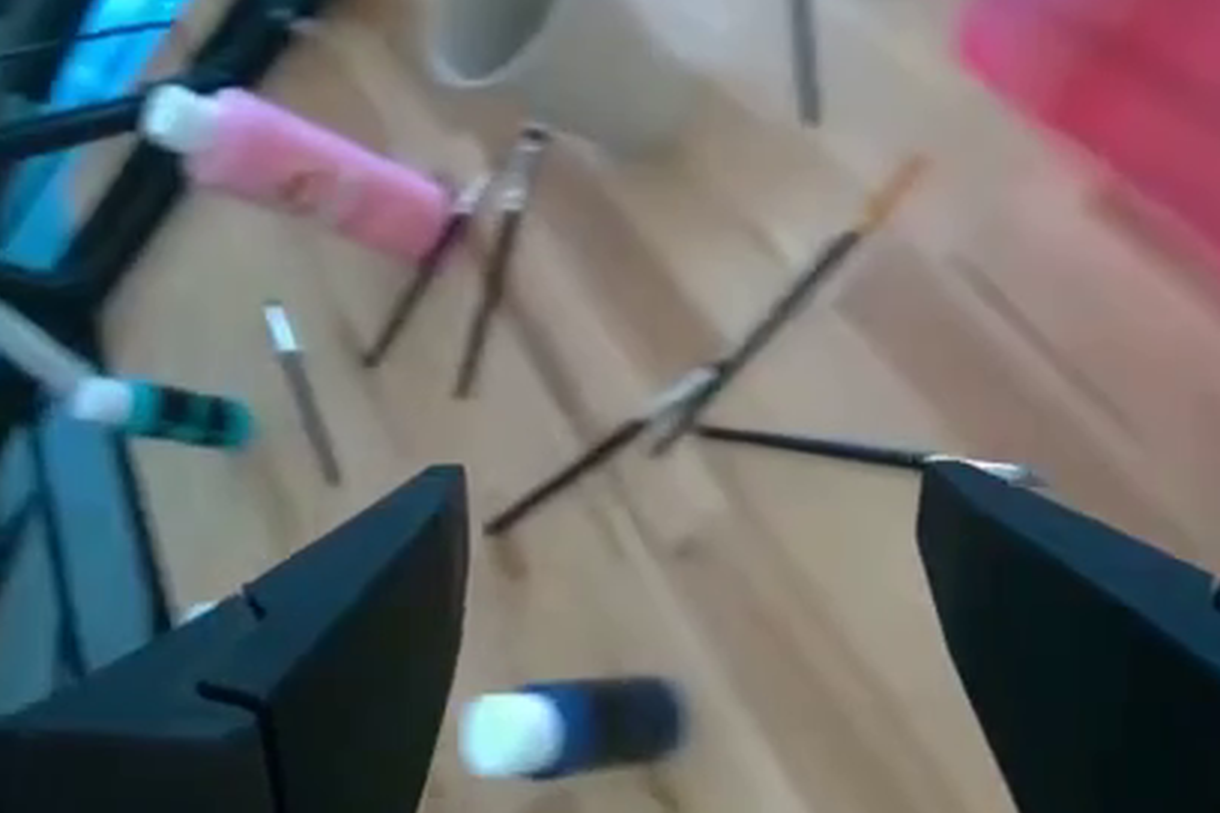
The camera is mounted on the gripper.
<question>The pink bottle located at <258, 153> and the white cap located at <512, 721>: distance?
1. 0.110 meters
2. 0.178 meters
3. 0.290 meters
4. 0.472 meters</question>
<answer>3.</answer>
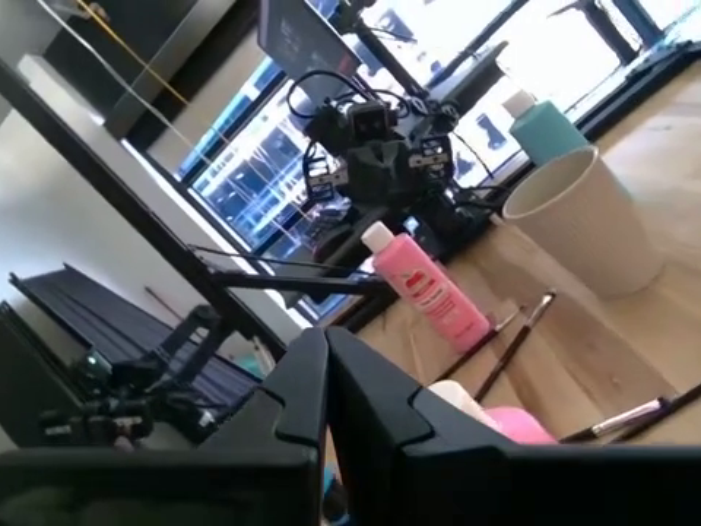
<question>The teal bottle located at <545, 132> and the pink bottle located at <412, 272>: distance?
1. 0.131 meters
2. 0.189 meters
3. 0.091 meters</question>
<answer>2.</answer>
